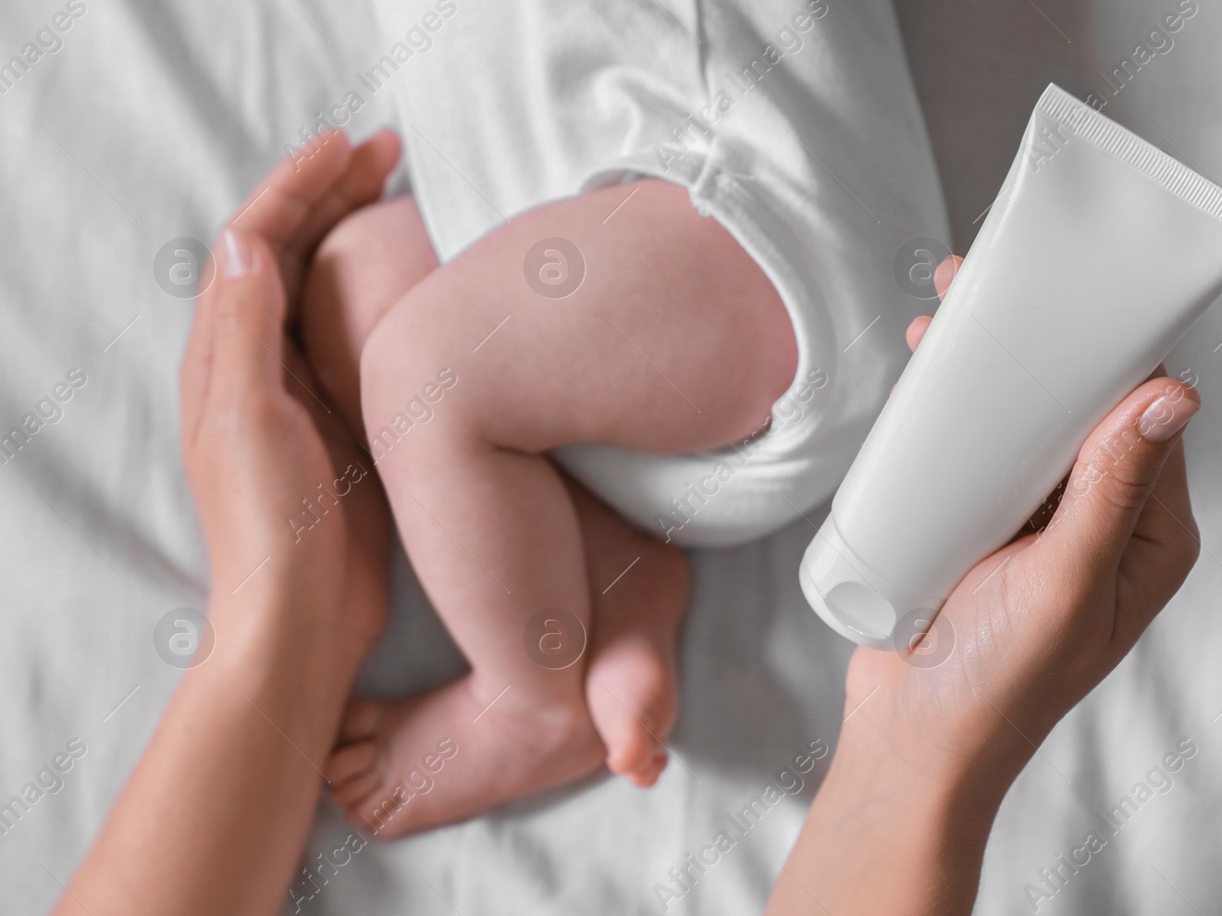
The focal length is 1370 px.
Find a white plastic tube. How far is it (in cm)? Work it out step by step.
Location: (1023, 362)
Endpoints: (836, 628), (1169, 157)
Size in the image = √((1169 − 836)² + (628 − 157)²) = 577 px
Actual size ≈ 14.3 cm
Depth = focal length × actual size ÷ size in the image = 1370 × 14.3 ÷ 577 = 34.0 cm
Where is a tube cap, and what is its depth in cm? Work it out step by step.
Location: (858, 594)
Endpoints: (803, 554), (914, 634)
Size in the image = √((914 − 803)² + (634 − 554)²) = 137 px
Actual size ≈ 3.9 cm
Depth = focal length × actual size ÷ size in the image = 1370 × 3.9 ÷ 137 = 39.0 cm
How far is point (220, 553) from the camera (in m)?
0.509
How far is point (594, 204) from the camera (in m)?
0.450
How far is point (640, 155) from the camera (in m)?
0.449
